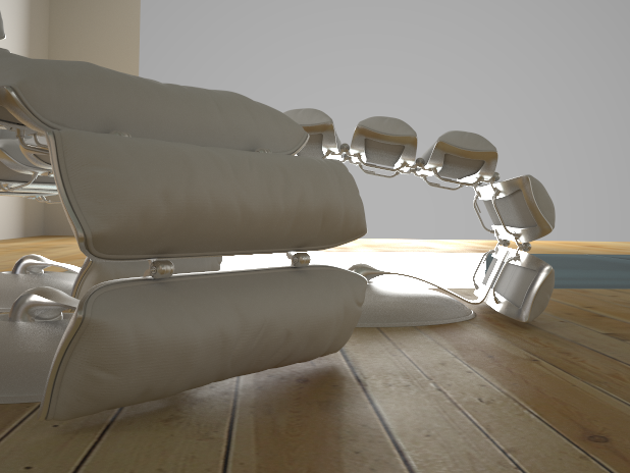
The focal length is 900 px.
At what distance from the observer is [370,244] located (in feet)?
21.2

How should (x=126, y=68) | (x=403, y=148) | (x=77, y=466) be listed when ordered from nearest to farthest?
(x=77, y=466)
(x=403, y=148)
(x=126, y=68)

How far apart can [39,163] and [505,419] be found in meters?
1.28

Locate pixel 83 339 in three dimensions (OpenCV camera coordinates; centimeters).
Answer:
(-22, 10, 89)

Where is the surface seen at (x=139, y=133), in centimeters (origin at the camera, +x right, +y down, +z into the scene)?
(-21, -12, 109)

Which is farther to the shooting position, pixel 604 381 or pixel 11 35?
pixel 11 35

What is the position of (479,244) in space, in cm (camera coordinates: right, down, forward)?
(124, 6, 675)

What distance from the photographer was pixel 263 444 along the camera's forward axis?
876 mm

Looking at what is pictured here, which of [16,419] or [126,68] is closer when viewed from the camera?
[16,419]

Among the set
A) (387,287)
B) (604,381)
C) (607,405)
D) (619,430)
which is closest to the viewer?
(619,430)

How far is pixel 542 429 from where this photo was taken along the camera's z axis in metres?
0.94

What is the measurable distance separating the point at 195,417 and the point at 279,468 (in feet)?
0.71

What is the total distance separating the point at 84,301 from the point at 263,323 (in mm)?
265

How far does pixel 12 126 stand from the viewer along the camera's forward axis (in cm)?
106

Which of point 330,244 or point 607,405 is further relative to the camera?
point 330,244

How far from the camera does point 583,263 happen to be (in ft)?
13.7

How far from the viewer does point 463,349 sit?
1489mm

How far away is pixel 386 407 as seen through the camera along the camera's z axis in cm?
104

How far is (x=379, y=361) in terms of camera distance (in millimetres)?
1362

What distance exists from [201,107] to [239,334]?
32 cm

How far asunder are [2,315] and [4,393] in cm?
30

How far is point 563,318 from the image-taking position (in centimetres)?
194

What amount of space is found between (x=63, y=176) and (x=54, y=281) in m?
1.29
